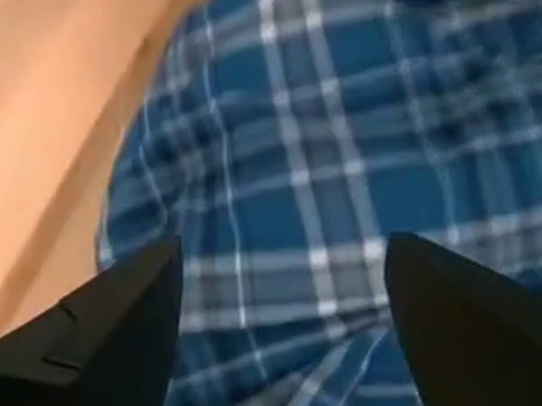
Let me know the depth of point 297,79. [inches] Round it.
8 in
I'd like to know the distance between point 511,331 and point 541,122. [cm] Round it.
17 cm
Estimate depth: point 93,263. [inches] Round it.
10 in
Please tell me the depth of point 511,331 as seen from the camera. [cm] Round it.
7 cm
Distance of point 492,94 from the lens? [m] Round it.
0.22 m
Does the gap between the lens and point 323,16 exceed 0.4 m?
no
